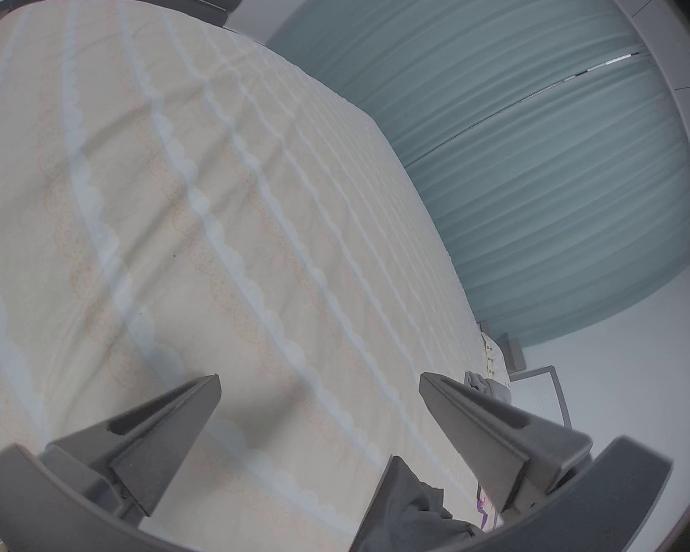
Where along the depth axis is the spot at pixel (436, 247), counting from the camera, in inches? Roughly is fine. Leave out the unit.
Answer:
36
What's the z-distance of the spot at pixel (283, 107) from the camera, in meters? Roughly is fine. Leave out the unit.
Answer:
0.30
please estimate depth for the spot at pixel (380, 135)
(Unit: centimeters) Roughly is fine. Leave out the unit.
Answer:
99
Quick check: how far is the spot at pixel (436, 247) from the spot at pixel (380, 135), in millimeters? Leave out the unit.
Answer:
627
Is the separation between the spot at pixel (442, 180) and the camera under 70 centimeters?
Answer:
No.
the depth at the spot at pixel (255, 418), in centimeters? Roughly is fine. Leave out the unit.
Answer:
12
